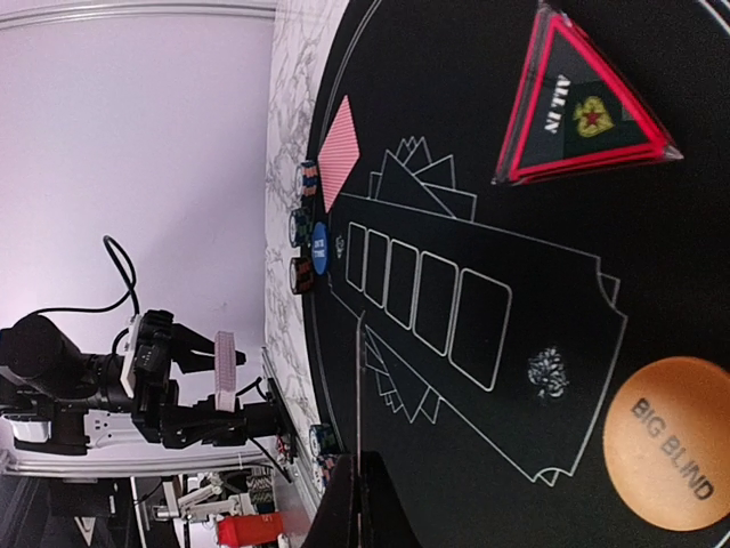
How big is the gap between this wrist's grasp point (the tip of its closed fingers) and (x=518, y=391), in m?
0.074

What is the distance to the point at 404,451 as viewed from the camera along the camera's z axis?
22.3 centimetres

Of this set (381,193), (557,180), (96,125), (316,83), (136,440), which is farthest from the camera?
(96,125)

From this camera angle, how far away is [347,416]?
12.61 inches

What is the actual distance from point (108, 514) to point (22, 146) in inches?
37.99

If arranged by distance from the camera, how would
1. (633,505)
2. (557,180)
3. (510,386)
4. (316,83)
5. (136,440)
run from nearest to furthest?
(633,505), (557,180), (510,386), (316,83), (136,440)

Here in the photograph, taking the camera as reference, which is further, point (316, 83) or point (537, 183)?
point (316, 83)

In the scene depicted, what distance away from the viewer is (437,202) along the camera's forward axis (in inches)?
7.32

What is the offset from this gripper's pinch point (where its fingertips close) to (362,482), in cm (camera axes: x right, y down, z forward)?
(0.0, -0.6, -1.6)

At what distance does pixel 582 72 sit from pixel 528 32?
38mm

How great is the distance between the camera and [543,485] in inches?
4.70

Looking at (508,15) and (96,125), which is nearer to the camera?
(508,15)

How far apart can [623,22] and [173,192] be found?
76.9 centimetres

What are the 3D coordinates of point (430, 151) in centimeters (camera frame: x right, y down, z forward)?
(3.7, -6.0, 18.8)

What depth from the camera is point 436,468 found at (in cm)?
18.9

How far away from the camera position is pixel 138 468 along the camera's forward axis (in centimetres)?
76.2

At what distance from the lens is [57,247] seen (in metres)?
0.638

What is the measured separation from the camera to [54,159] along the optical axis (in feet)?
1.970

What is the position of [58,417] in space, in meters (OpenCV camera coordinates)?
(-0.466, 0.229, 0.465)

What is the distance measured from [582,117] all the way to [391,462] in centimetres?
22.9

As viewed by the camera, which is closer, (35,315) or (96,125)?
(35,315)

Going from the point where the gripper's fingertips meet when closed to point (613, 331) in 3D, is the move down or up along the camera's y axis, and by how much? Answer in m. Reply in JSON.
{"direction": "up", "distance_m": 0.034}

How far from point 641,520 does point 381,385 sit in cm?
18.8

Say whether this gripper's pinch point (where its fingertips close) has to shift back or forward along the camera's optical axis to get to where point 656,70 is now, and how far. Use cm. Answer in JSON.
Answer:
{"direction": "back", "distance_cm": 1.9}

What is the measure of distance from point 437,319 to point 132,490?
1.101 metres

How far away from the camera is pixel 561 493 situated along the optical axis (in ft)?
0.363

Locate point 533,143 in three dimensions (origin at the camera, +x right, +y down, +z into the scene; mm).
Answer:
(58, -42, 116)
